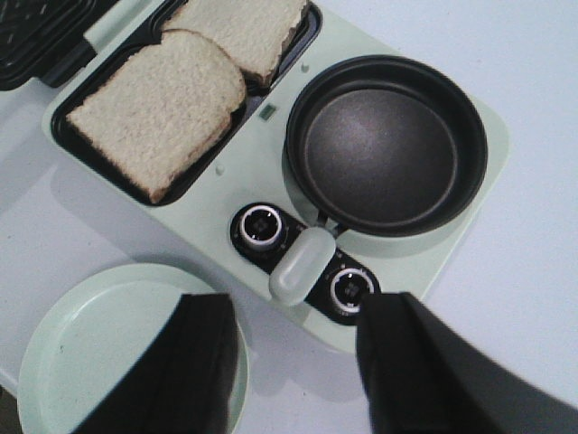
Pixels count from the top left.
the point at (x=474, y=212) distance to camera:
37.2 centimetres
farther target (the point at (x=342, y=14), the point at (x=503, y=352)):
The point at (x=342, y=14)
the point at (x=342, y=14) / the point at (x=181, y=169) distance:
26.4 centimetres
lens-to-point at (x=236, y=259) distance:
35.5 centimetres
